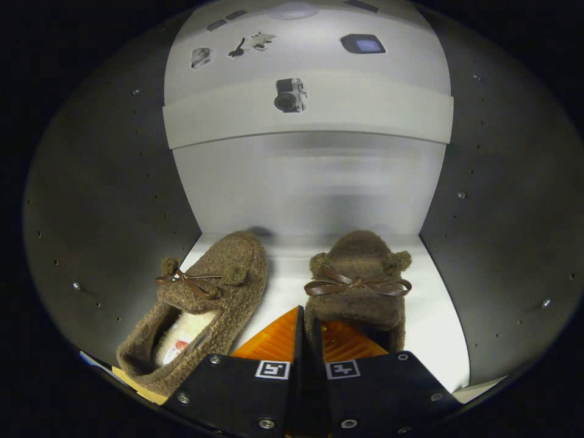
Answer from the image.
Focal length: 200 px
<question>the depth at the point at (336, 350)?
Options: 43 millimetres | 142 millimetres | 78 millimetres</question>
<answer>78 millimetres</answer>
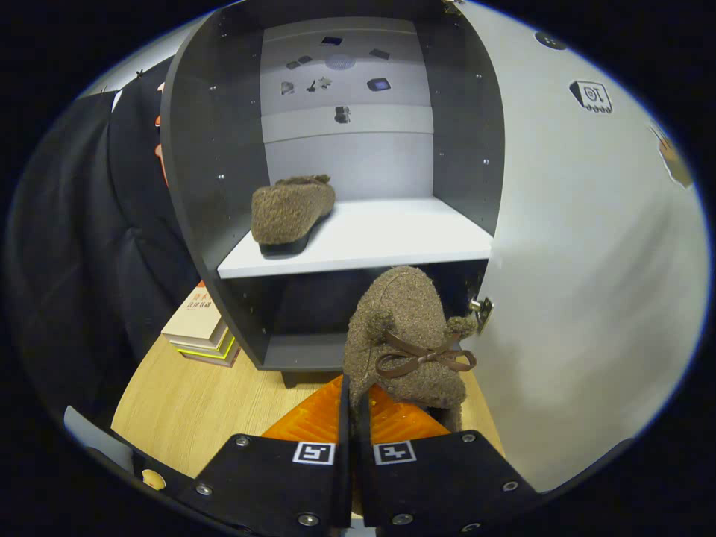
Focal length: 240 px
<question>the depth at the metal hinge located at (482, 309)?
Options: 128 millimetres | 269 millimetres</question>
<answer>269 millimetres</answer>
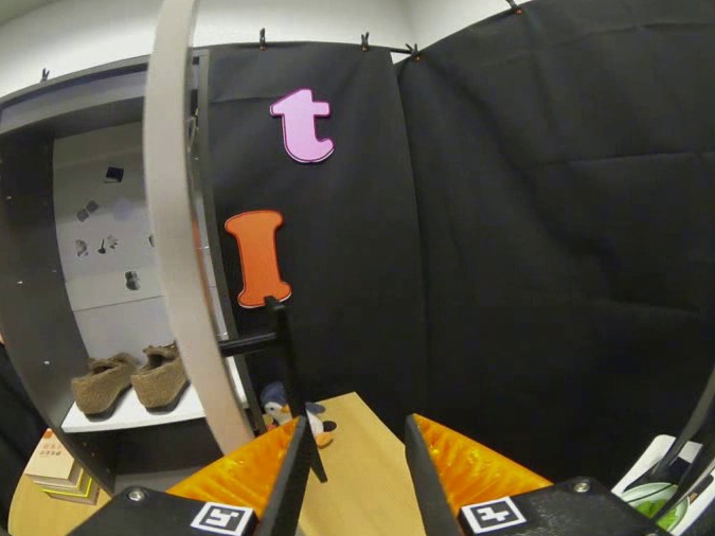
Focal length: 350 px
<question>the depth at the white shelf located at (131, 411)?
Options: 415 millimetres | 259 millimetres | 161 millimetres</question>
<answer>415 millimetres</answer>
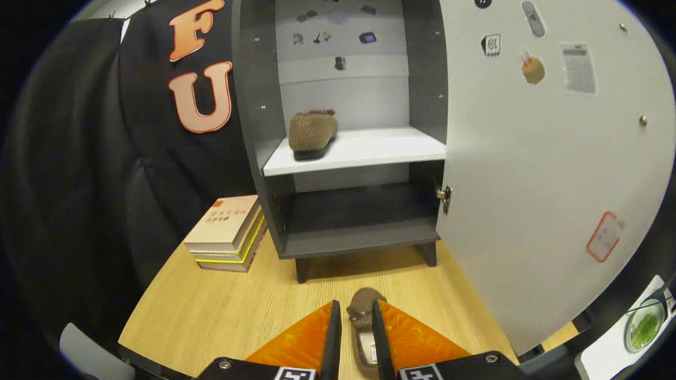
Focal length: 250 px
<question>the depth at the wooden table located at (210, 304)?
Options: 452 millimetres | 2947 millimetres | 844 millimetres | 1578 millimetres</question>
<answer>452 millimetres</answer>
